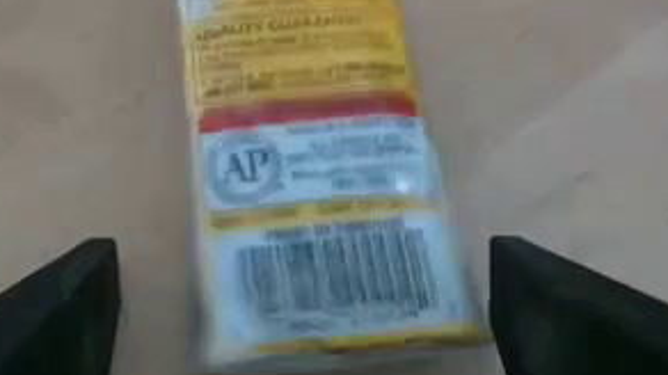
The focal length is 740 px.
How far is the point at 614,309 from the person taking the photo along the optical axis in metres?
0.09

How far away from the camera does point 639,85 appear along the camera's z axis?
13.4 cm

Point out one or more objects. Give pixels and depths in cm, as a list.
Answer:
- yellow pack (307, 90): 10.1 cm

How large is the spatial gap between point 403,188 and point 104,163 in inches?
1.76

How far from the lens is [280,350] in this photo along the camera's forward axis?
0.09m

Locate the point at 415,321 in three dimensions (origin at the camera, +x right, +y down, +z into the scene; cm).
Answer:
(1.0, 1.6, 9.5)

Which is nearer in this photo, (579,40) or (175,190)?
(175,190)

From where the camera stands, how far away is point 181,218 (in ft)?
0.36

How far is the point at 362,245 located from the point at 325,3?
3.5 centimetres

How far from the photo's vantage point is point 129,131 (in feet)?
0.36

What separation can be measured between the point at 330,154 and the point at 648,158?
2.36 inches

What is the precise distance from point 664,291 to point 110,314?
0.273ft

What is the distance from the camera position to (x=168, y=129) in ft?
0.37

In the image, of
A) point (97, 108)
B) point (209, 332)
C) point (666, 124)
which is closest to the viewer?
point (209, 332)

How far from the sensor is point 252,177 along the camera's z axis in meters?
0.10

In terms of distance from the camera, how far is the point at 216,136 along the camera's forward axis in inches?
3.79

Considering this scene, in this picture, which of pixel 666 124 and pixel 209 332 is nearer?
pixel 209 332

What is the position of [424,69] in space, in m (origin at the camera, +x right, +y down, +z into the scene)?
(0.015, -0.020, 0.126)
